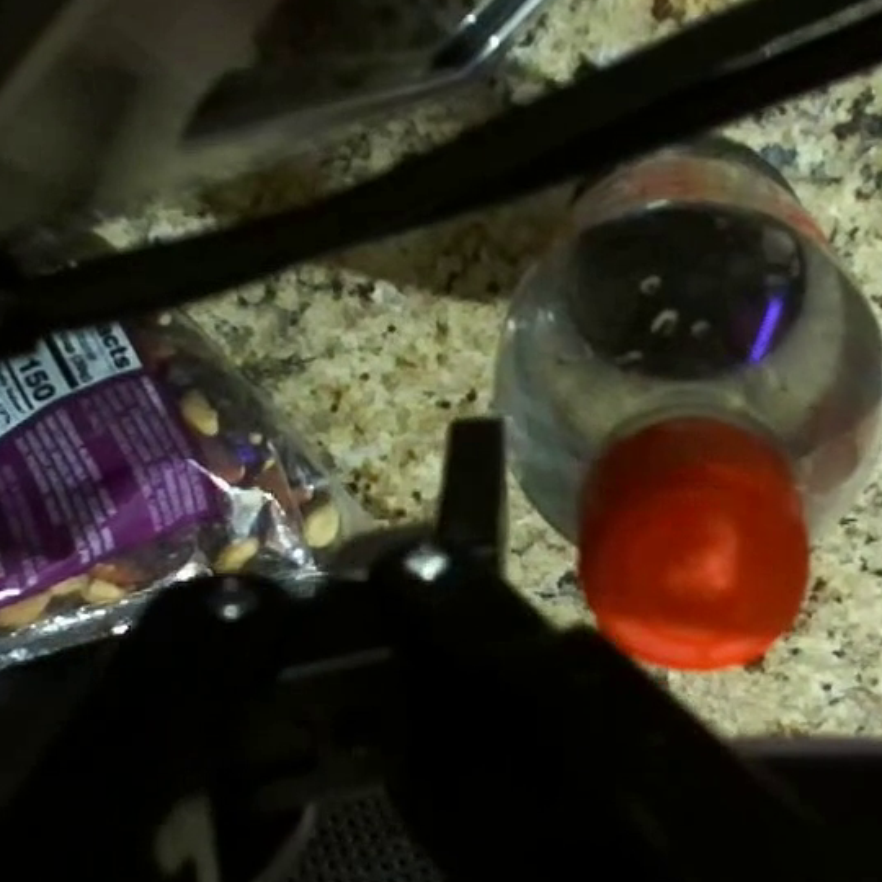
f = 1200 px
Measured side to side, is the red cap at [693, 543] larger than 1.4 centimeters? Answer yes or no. Yes
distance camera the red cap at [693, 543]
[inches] Around 5.6 inches
